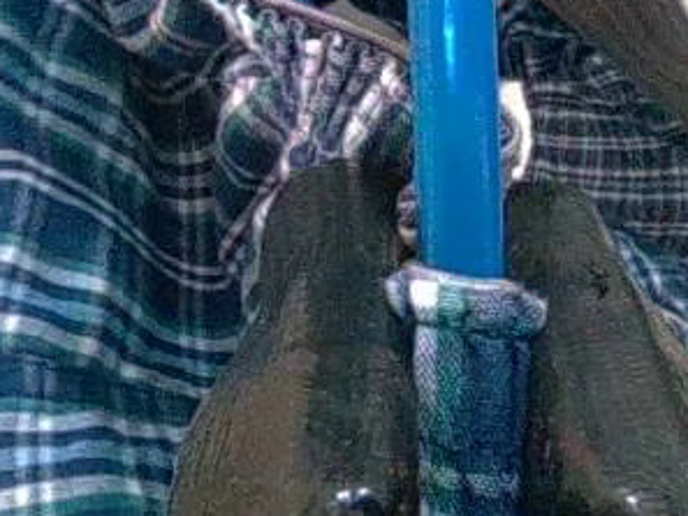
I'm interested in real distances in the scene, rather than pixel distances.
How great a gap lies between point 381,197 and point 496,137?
0.52 inches

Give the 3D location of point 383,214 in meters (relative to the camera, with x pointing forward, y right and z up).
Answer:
(0.076, 0.003, 0.004)

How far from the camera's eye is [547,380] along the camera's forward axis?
0.06m

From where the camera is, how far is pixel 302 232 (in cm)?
7.4

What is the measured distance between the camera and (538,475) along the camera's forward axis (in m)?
0.06

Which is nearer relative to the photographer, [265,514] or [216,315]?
[265,514]

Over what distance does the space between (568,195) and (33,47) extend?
0.297ft

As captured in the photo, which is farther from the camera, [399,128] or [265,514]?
[399,128]

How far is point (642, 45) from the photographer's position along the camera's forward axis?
0.19 m

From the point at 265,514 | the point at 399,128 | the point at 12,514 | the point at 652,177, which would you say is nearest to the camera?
the point at 265,514

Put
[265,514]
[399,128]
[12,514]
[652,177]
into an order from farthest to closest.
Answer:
[652,177], [12,514], [399,128], [265,514]

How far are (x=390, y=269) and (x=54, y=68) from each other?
0.285ft

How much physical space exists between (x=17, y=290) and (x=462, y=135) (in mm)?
77

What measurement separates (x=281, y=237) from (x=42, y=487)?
64 mm

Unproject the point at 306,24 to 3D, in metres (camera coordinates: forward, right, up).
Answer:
(0.093, -0.004, 0.024)

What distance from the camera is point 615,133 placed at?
7.76 inches

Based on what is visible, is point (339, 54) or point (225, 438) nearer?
point (225, 438)

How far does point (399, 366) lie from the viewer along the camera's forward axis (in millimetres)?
63

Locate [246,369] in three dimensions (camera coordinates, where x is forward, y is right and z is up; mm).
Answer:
(64, -7, -7)

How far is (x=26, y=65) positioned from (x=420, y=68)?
87 millimetres

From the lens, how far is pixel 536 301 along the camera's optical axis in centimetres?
6.6

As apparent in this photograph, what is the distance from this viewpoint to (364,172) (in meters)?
0.08

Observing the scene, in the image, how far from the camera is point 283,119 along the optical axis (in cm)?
10.0
